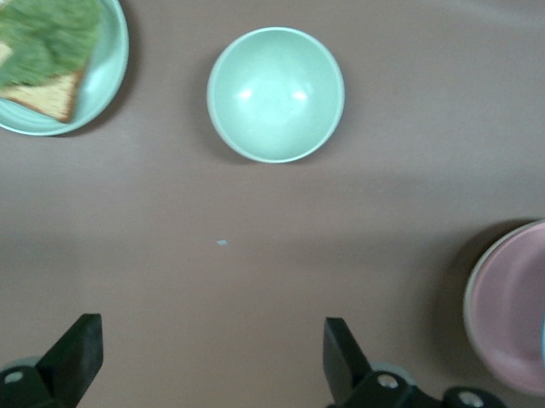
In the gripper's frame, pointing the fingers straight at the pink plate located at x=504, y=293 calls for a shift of 31.8 cm right and 7.4 cm down.
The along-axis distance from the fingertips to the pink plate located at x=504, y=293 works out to 26.0 cm.
